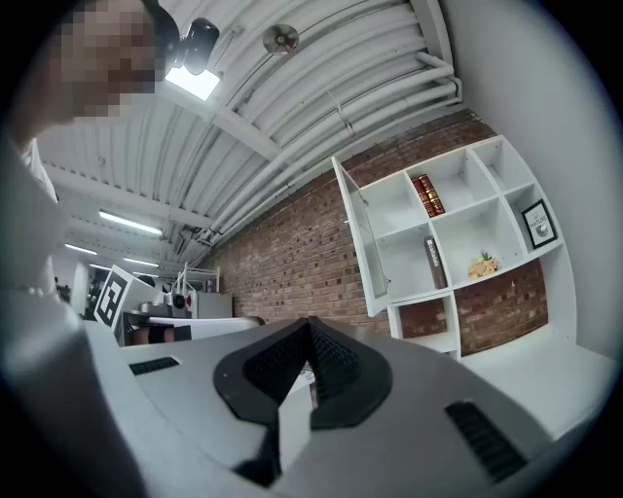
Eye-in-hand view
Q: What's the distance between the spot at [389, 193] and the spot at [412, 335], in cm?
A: About 89.1 centimetres.
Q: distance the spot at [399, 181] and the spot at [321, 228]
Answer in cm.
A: About 74.0 centimetres.
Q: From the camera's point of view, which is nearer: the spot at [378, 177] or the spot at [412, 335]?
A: The spot at [412, 335].
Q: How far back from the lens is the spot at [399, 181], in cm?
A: About 73.7 centimetres.
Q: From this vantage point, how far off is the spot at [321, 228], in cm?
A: About 131.0 centimetres.
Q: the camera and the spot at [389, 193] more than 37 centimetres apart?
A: Yes.
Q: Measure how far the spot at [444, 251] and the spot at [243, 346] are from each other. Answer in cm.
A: About 97.9 centimetres.
